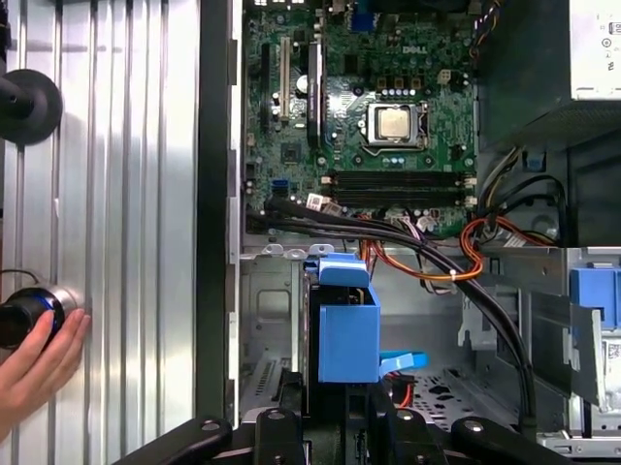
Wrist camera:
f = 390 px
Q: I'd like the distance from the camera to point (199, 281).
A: It's about 25 cm away.
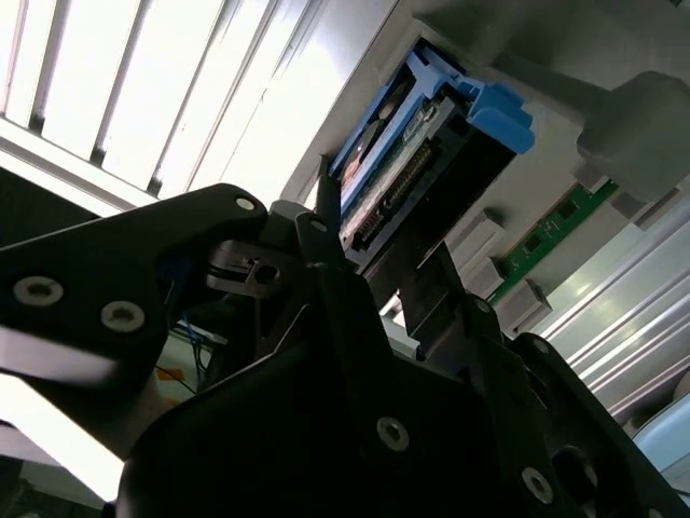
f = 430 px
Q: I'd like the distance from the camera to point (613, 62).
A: It's about 23 cm away.
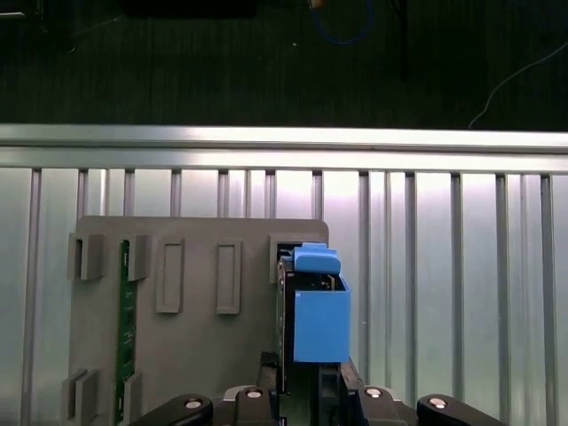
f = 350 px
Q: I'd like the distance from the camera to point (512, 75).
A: It's about 114 cm away.
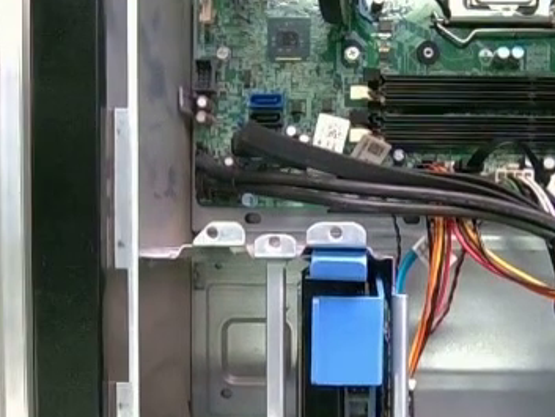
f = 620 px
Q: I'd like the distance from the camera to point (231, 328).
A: It's about 34 cm away.
